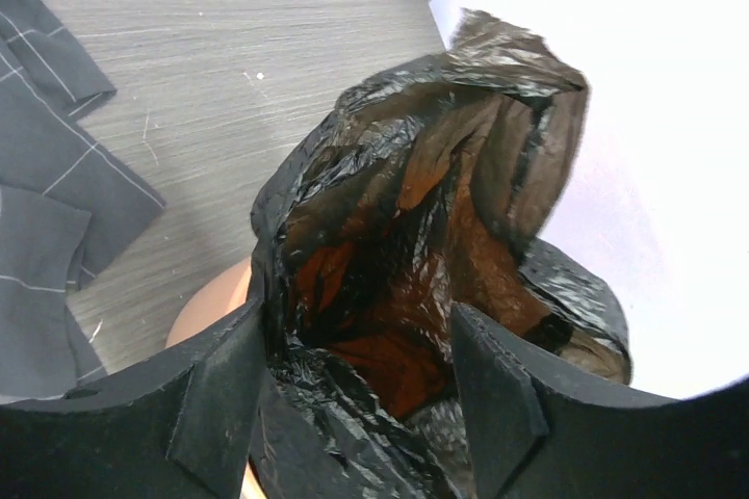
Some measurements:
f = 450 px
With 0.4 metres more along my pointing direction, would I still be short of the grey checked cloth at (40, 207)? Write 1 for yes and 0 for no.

0

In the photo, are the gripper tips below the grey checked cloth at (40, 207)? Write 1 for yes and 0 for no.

1.

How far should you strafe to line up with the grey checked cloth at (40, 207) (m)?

Estimate: 0.284 metres left.

